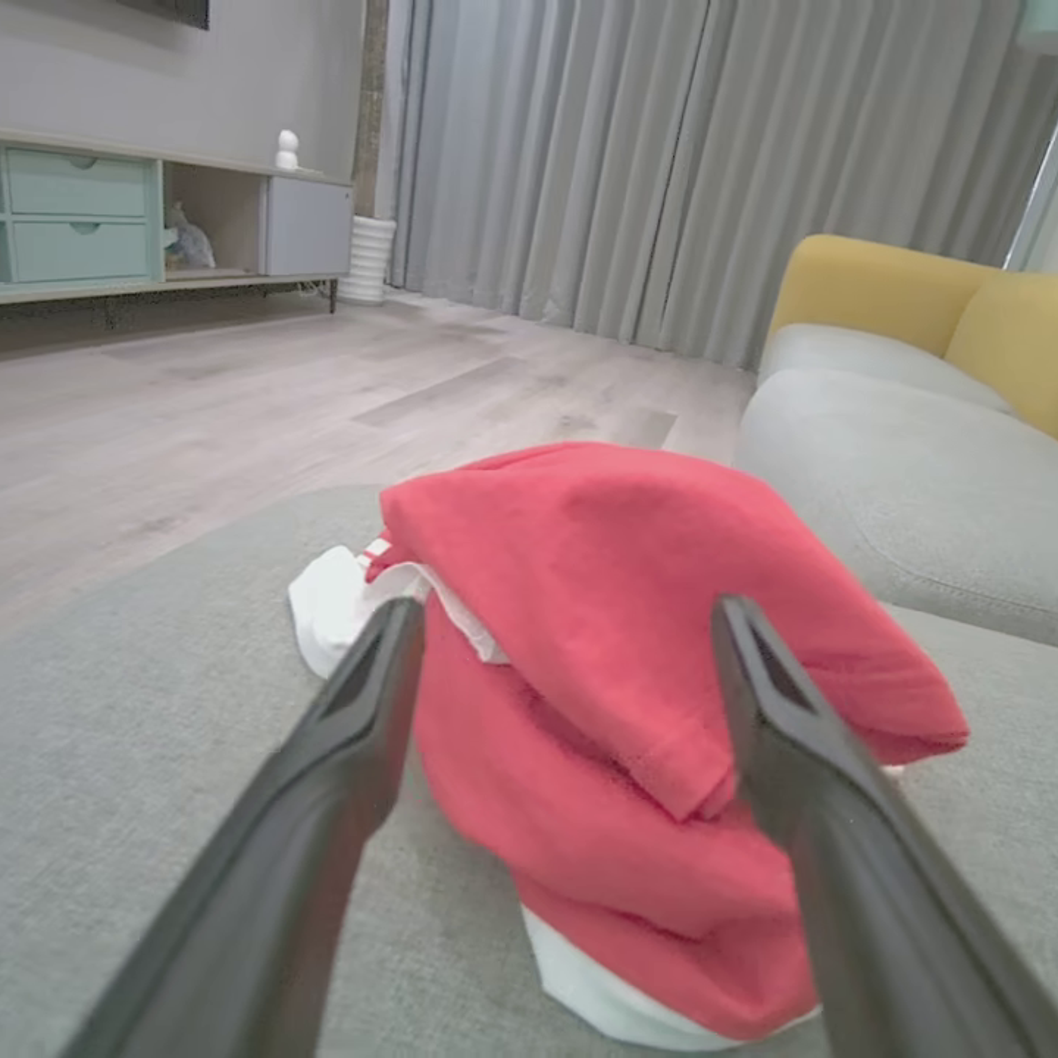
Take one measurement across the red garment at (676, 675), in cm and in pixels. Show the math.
Real span ≈ 11.9 cm
Opposite edges: (490, 850), (819, 543)
Apparent span = √((819 - 490)² + (850 - 543)²) = 450 px
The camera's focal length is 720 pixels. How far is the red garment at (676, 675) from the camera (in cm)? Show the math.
Distance from the camera = focal length · real span / apparent span = 720 · 11.9 / 450 = 19.0 cm
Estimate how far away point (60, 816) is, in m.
0.211
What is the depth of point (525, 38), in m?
3.272
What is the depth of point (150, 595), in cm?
33.0
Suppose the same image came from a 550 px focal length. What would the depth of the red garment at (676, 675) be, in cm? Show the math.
Distance from the camera = focal length · real span / apparent span = 550 · 11.9 / 450 = 14.5 cm
